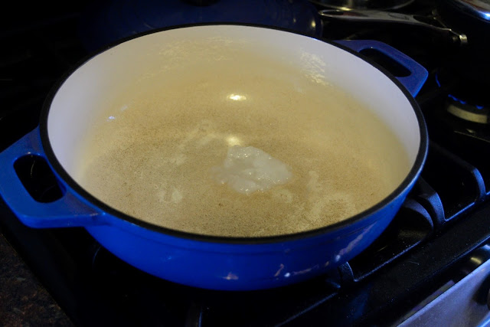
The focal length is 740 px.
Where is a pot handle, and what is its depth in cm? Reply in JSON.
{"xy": [396, 57], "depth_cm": 69.1}
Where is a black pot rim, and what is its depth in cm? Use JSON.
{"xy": [233, 240], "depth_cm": 49.5}
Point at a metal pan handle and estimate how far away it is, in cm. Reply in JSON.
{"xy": [396, 20], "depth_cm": 75.6}
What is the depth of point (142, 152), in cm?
70.7
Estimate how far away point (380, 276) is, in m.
0.602
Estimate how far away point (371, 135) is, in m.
0.705
